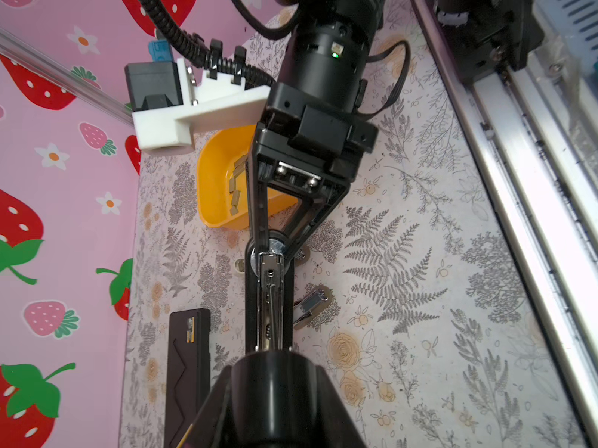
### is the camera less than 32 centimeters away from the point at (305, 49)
yes

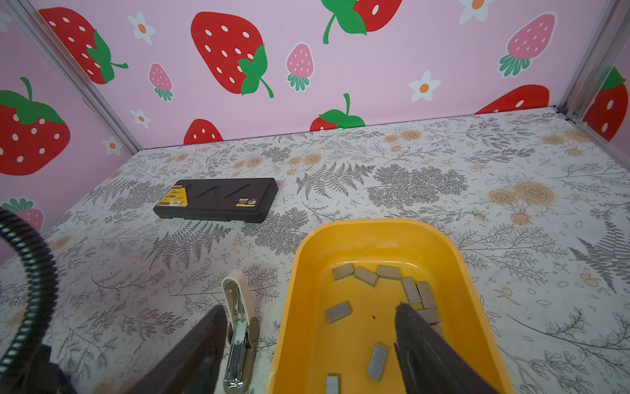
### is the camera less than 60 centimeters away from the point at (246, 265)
yes

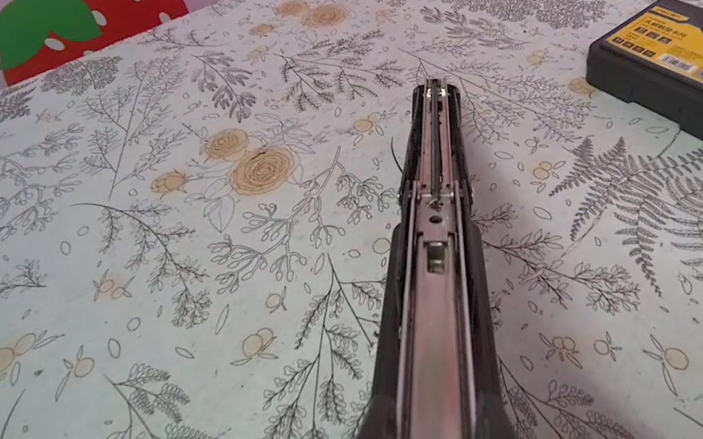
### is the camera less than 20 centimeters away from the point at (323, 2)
no

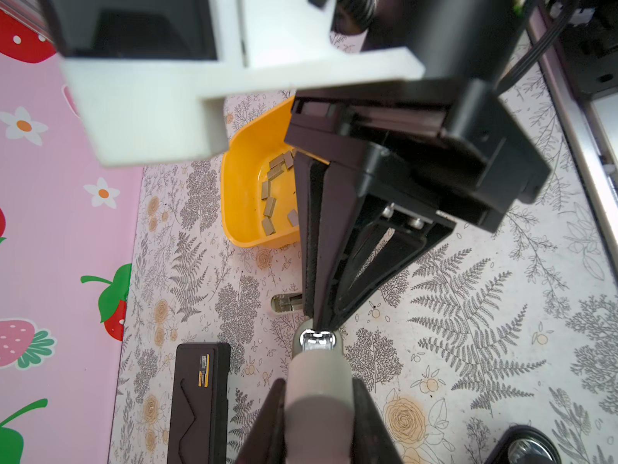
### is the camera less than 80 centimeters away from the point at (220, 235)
yes

